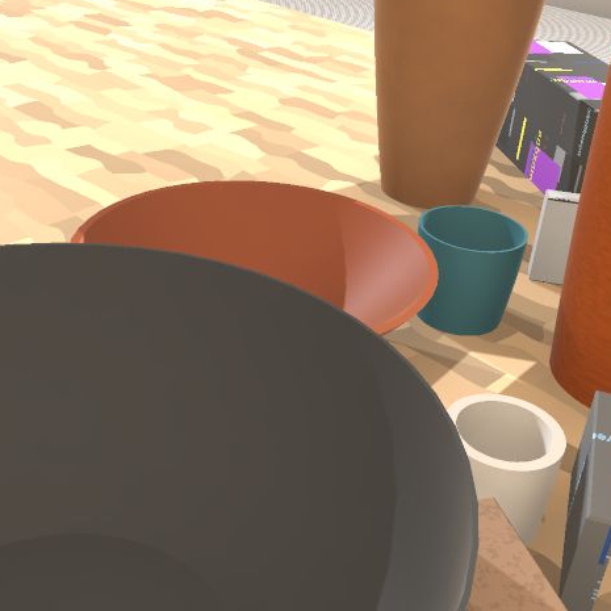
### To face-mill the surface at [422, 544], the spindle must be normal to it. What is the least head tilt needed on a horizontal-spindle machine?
17 deg.

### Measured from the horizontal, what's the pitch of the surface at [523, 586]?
0 deg.

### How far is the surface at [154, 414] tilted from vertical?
38 deg.

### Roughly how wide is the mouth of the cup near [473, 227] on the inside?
43 millimeters.

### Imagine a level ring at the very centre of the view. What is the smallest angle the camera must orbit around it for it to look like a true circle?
60 deg.

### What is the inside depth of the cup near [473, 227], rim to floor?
36 millimeters.

